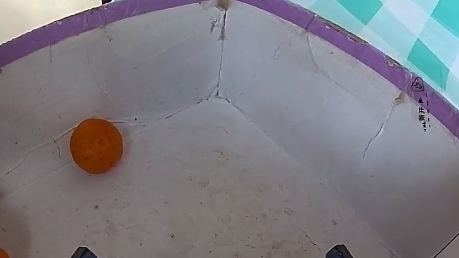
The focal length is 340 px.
**Give your best guess for how wide the orange at (96,143) is. [cm]**
4.2

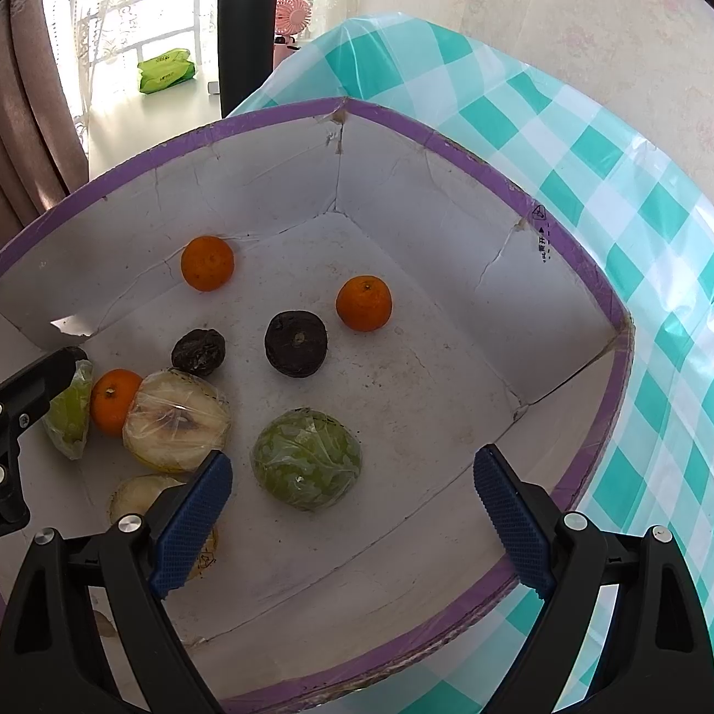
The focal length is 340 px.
**Give your best guess for how wide the green fruit at (303,457) is. [cm]**
5.5

